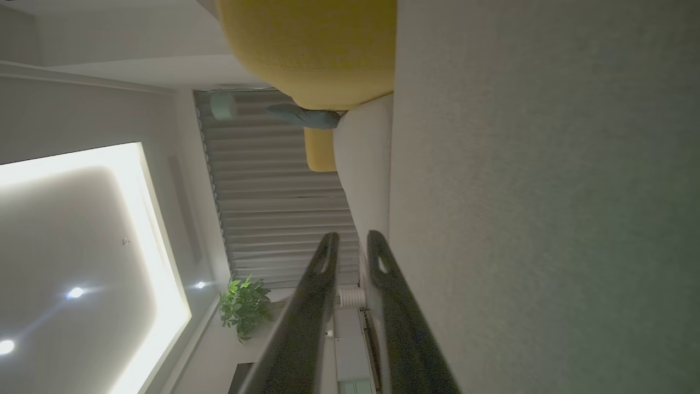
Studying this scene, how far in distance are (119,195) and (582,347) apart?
3.468 m

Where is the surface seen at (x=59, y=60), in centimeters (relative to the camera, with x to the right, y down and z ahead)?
(-179.6, -97.9, 154.3)

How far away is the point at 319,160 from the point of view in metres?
2.949

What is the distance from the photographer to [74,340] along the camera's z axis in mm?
2064

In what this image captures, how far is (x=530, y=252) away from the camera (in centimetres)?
14.6

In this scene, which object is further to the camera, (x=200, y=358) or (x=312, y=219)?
(x=312, y=219)

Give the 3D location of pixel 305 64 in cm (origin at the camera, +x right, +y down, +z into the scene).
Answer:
(-8.4, -29.2, 50.5)

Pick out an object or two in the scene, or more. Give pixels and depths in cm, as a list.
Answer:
- seat (547, 219): 13.4 cm

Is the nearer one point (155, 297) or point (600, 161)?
point (600, 161)

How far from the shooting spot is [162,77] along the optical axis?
234.5 centimetres

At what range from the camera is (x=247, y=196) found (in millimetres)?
3968

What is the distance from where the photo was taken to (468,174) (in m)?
0.195

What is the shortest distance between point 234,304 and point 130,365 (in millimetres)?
1182

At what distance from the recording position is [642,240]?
0.314ft

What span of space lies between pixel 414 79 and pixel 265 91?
12.296 ft

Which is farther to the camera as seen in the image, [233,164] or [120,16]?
[233,164]

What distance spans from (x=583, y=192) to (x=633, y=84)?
44mm

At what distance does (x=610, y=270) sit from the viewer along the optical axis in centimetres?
10.8
